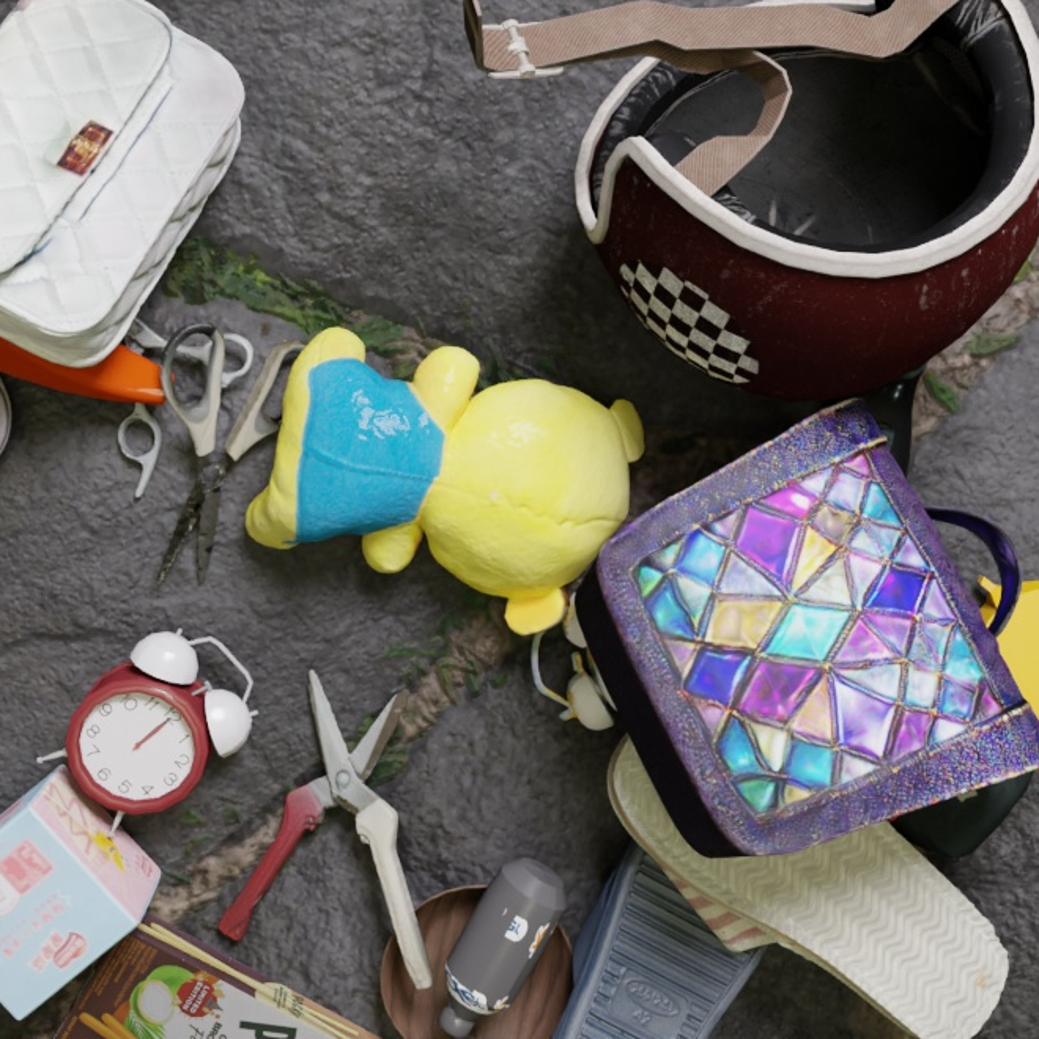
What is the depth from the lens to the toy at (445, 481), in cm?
82.0
